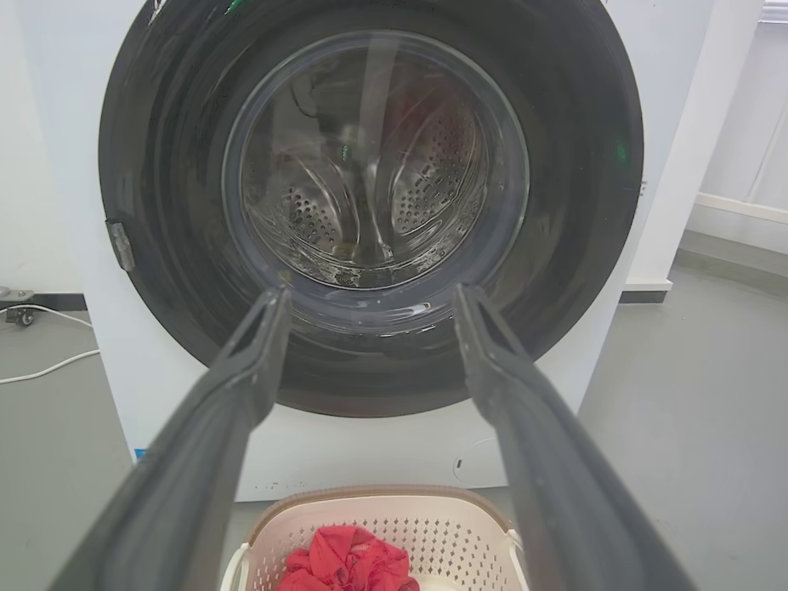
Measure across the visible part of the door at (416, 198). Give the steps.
True span ≈ 49.1 cm
Edges: (103, 198), (636, 198)
Span in pixels = 636 − 103 = 533 px
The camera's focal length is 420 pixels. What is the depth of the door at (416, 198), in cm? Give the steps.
Distance from the camera = focal length × true span / span in pixels = 420 × 49.1 / 533 = 38.7 cm
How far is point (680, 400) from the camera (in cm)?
89.4
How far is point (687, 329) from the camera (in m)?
1.15
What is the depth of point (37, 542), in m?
0.57
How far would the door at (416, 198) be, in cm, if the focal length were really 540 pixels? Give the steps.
Distance from the camera = focal length × true span / span in pixels = 540 × 49.1 / 533 = 49.7 cm
